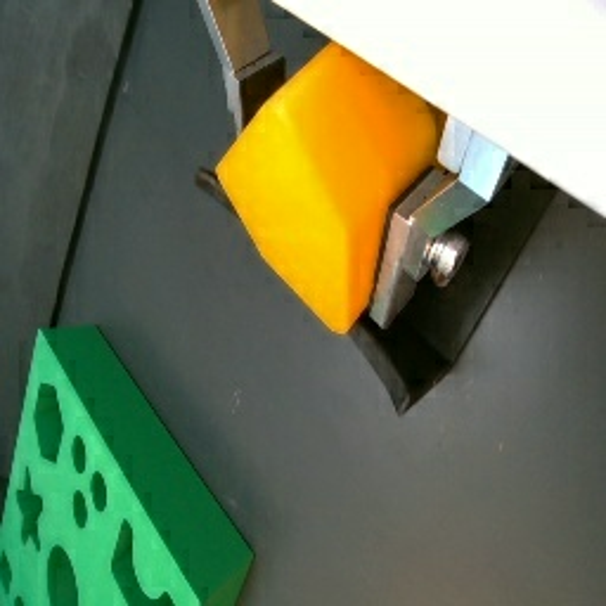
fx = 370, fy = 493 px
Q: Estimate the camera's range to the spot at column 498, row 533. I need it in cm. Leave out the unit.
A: 17.1
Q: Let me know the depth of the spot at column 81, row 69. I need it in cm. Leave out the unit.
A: 31.8
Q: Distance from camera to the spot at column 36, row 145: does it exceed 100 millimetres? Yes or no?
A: yes
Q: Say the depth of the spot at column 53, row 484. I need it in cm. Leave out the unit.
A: 30.5
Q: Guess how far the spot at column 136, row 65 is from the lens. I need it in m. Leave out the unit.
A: 0.319
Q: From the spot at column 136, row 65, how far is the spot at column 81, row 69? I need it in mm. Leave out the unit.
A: 47
